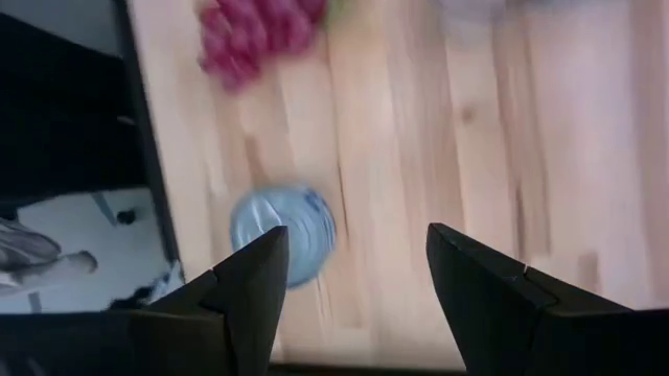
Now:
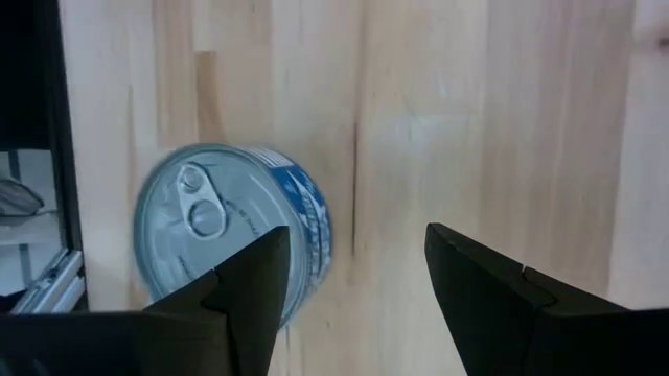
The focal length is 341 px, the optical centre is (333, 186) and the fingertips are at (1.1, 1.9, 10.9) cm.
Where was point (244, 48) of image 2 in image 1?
[272, 131]
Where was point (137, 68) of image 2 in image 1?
[208, 148]
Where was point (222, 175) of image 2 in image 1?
[276, 202]
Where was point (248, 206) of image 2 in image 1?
[293, 215]
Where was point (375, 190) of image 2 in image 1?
[354, 196]
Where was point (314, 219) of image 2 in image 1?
[325, 215]
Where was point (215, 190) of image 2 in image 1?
[275, 210]
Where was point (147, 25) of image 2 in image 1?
[213, 128]
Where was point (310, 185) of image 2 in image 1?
[320, 198]
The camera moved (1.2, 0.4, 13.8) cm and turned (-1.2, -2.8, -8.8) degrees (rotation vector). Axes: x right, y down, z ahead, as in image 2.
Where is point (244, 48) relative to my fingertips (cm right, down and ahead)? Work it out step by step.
Same point in image 1: (272, 131)
Lens distortion: small
With the camera's turn undone = (272, 131) rotated by (1.2, 2.8, 8.8) degrees = (298, 117)
Disparity in y = 117 - 48 = 69 px
Pixels from centre = 117 - 186 = -69 px
Depth = (focal length * move down - pixels from centre * move ahead) / disparity = (341 * 0.4 - (-69) * 13.8) / 69 = (136.4 - (-952.2)) / 69 = 1088.6 / 69 = 15.8 cm
Right of the camera = (x - centre x) * depth / focal length = (244 - 333) * 15.8 / 341 = -4.1 cm
Down from the camera = (y - centre y) * depth / focal length = (48 - 186) * 15.8 / 341 = -6.4 cm
Offset = (right, down, depth) - fingertips = (-4.1, -6.4, 15.8) - (1.1, 1.9, 10.9) = (-5.2, -8.3, 4.9) cm
Between the fingers? no
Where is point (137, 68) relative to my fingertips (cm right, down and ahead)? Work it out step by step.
Same point in image 1: (208, 148)
Lens distortion: small
With the camera's turn undone = (208, 148) rotated by (1.2, 2.8, 8.8) degrees = (234, 124)
Disparity in x = 234 - 137 = 97 px
Pixels from centre = 234 - 333 = -99 px
Depth = (focal length * move right - pixels from centre * move ahead) / disparity = (341 * 1.2 - (-99) * 13.8) / 97 = (409.2 - (-1366.2)) / 97 = 1775.4 / 97 = 18.3 cm
Right of the camera = (x - centre x) * depth / focal length = (137 - 333) * 18.3 / 341 = -10.5 cm
Down from the camera = (y - centre y) * depth / focal length = (68 - 186) * 18.3 / 341 = -6.3 cm
Offset = (right, down, depth) - fingertips = (-10.5, -6.3, 18.3) - (1.1, 1.9, 10.9) = (-11.6, -8.2, 7.4) cm
Between the fingers? no
